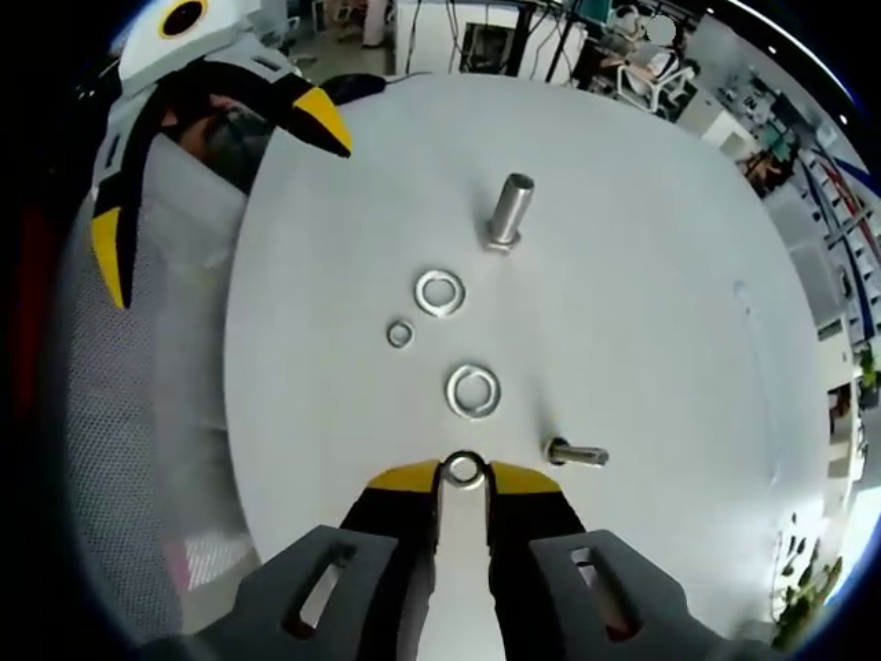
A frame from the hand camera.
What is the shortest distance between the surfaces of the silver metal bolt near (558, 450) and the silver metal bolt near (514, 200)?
~5.3 inches
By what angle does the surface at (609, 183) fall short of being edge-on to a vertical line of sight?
~90°
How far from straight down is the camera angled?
~19°
